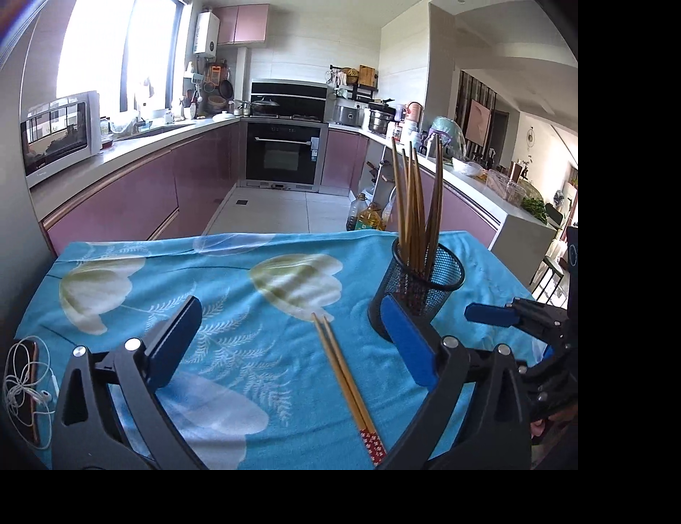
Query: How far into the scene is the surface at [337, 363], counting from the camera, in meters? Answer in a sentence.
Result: The camera sees the surface at [337, 363] at a depth of 0.20 m.
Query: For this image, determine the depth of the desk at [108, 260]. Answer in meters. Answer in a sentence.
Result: The depth of the desk at [108, 260] is 0.27 m.
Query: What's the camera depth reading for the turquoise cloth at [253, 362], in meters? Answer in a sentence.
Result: In camera coordinates, the turquoise cloth at [253, 362] has a depth of 0.19 m.
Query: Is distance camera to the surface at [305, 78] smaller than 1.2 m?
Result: Nope
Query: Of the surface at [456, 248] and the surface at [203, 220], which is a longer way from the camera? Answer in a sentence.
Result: Between the surface at [456, 248] and the surface at [203, 220], the object deeper in the scene is the surface at [203, 220].
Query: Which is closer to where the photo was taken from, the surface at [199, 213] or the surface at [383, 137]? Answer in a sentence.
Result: Measured from the camera, the closer of the surface at [199, 213] and the surface at [383, 137] is the surface at [199, 213].
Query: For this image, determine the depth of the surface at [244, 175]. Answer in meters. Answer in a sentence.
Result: The surface at [244, 175] appears at a camera distance of 2.42 m.
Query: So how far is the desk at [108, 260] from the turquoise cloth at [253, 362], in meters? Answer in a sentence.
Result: The distance of the desk at [108, 260] from the turquoise cloth at [253, 362] is about 0.28 m.
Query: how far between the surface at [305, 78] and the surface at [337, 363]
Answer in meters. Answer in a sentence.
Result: The distance separating the surface at [305, 78] and the surface at [337, 363] is roughly 2.94 m.
